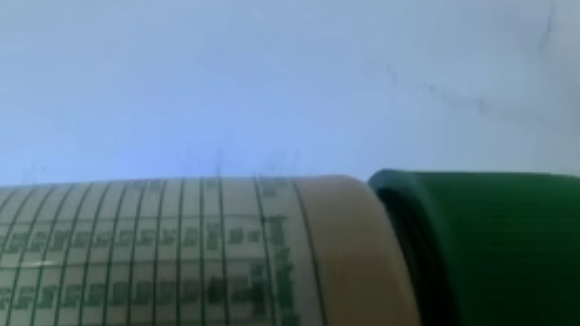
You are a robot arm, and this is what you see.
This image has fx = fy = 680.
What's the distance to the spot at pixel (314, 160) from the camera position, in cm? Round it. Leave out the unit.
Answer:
18
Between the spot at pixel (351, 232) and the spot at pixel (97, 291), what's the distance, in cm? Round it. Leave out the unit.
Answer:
3
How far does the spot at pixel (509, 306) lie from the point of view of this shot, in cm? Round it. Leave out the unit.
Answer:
7
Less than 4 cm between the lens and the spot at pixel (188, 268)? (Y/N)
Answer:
N.
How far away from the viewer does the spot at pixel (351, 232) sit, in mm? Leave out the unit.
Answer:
73
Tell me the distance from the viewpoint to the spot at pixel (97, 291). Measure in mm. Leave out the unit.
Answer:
64
